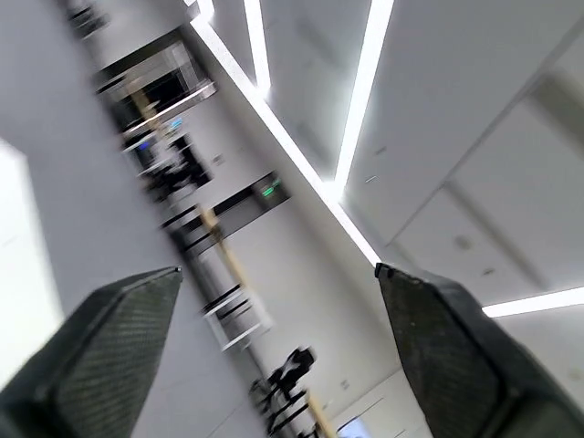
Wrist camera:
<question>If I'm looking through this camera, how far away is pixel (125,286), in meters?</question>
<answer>Its depth is about 0.071m.</answer>
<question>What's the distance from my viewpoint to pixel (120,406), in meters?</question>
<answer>About 0.069m.</answer>
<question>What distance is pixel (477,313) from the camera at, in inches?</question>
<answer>It's 2.5in away.</answer>
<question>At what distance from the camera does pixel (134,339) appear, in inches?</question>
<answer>Close to 2.9in.</answer>
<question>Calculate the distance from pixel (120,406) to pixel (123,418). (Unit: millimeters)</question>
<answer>I'd say 5mm.</answer>
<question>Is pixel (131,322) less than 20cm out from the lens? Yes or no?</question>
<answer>yes</answer>
